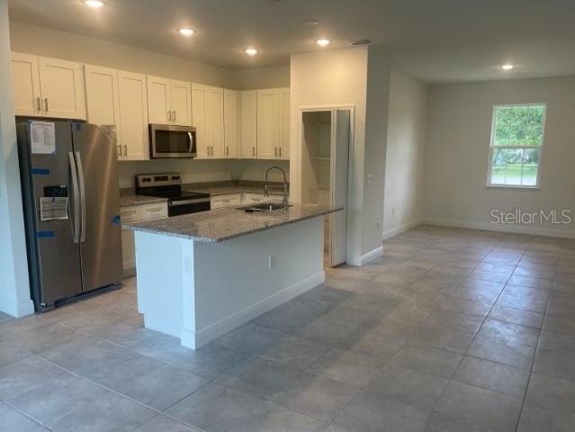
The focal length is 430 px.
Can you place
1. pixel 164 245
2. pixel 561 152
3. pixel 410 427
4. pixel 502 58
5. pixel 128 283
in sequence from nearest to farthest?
pixel 410 427 → pixel 164 245 → pixel 128 283 → pixel 502 58 → pixel 561 152

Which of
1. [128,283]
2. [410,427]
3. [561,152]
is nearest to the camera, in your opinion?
[410,427]

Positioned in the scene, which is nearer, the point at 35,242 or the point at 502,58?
the point at 35,242

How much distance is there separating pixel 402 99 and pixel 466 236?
8.42 ft

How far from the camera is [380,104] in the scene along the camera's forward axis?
5434 millimetres

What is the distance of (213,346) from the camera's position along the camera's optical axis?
323 centimetres

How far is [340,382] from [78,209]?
2.78 meters

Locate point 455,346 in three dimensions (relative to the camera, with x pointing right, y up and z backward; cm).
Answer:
(128, -99, -328)

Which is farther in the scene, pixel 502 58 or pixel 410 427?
pixel 502 58

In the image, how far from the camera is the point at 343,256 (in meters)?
5.50

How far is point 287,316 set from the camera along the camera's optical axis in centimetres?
382

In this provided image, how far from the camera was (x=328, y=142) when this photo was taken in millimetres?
5766

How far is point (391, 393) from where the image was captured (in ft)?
8.64

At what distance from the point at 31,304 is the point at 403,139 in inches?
232

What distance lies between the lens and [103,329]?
349 cm

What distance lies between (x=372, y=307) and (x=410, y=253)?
2346 mm

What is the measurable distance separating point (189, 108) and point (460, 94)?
4992 millimetres

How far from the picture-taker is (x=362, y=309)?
4.00m

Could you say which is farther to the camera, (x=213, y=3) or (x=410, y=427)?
(x=213, y=3)

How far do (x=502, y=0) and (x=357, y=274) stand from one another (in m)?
3.05

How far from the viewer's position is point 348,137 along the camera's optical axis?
5258 mm

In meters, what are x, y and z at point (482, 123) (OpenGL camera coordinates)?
(3.48, 1.64, -7.70)

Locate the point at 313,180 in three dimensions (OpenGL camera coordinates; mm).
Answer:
(347, 472, -5738)
